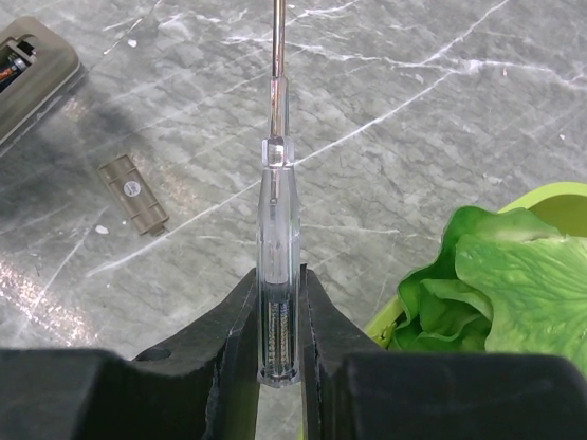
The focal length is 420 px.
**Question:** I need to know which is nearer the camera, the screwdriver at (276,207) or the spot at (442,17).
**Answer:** the screwdriver at (276,207)

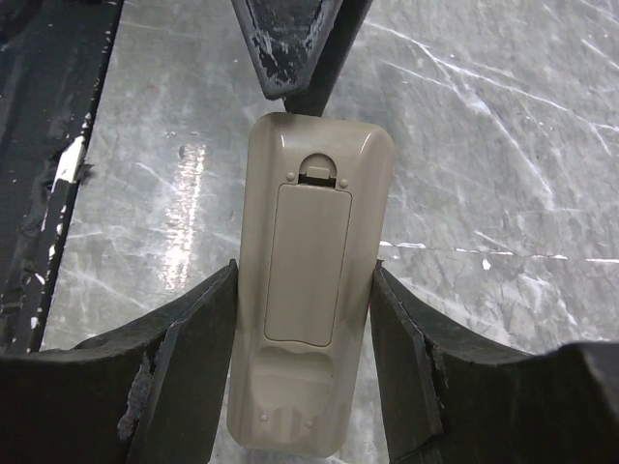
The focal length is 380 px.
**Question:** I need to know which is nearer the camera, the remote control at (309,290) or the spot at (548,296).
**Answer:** the remote control at (309,290)

